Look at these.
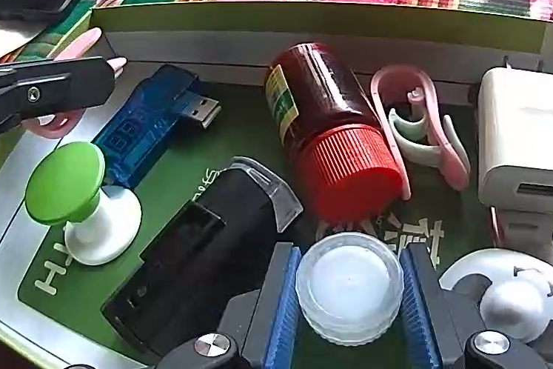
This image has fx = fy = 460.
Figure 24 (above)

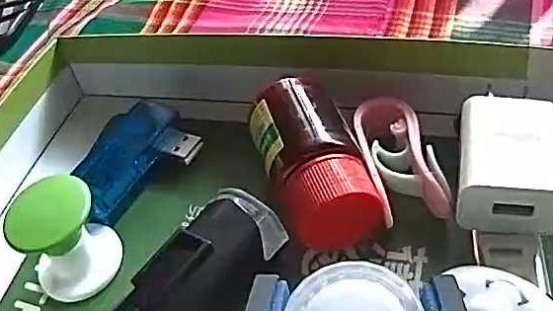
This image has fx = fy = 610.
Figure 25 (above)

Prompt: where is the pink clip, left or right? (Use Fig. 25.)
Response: right

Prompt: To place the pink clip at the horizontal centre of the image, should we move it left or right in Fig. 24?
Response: left

